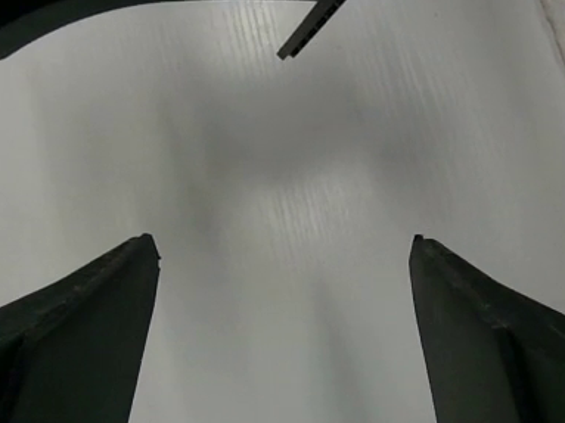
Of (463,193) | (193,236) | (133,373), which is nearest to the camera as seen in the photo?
(133,373)

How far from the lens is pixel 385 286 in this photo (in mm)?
331

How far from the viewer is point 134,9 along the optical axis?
0.370 m

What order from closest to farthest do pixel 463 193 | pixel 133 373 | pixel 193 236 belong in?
1. pixel 133 373
2. pixel 463 193
3. pixel 193 236

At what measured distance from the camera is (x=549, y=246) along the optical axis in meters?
0.317

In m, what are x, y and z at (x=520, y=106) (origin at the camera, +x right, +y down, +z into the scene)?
(0.137, -0.061, 0.325)

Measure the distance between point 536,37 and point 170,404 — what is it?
0.304 metres

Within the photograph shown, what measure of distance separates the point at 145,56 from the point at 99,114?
0.047m

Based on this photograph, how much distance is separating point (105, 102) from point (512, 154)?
25.1 centimetres

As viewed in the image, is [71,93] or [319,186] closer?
[319,186]

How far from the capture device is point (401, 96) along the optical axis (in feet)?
1.106

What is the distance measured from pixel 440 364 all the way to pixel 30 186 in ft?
1.051

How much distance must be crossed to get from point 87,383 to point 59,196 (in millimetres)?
285

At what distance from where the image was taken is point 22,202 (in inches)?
14.72

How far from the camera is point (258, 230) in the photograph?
34.6 centimetres

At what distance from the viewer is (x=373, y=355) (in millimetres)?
330

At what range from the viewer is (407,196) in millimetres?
333

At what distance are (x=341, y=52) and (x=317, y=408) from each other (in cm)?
21.0

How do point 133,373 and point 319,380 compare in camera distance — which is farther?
point 319,380

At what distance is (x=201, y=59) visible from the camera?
1.182ft

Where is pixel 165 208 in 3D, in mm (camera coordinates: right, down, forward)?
(-71, -2, 357)

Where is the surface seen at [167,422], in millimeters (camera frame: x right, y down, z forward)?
(-67, 124, 348)

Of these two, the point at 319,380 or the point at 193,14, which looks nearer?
the point at 319,380
